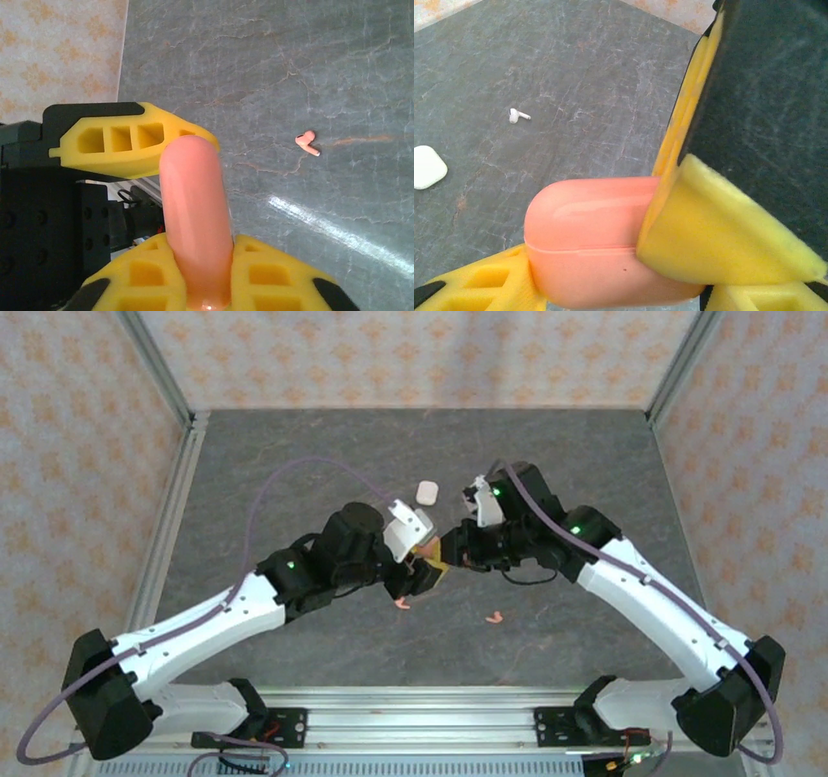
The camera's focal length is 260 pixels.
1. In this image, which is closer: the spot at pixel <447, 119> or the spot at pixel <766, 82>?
The spot at pixel <766, 82>
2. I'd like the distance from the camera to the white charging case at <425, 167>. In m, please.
Roughly 0.319 metres
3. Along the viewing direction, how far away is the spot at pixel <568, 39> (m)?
Roughly 0.515 metres
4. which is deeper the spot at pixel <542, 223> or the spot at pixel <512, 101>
The spot at pixel <512, 101>
